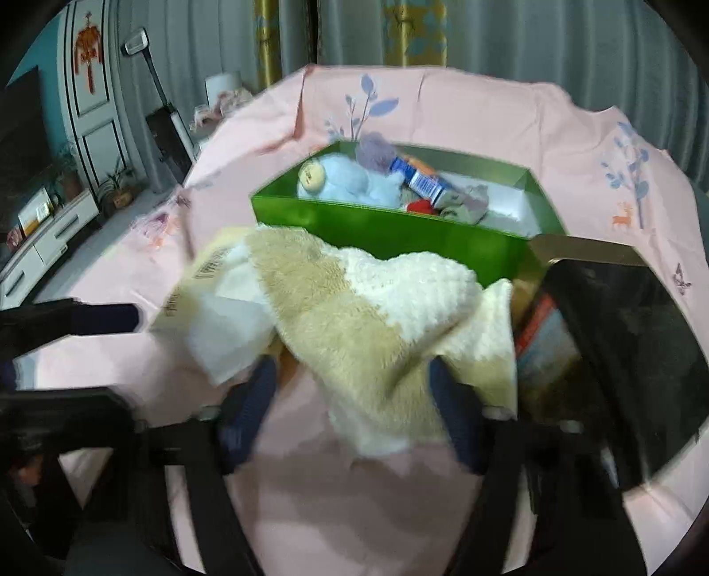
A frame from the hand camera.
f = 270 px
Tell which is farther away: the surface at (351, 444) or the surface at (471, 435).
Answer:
The surface at (351, 444)
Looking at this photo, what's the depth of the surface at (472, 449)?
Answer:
64 millimeters
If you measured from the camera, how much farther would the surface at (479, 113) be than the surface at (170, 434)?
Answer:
330 millimeters
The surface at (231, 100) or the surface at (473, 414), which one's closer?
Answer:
The surface at (473, 414)
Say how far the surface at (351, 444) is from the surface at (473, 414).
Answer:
89 millimeters
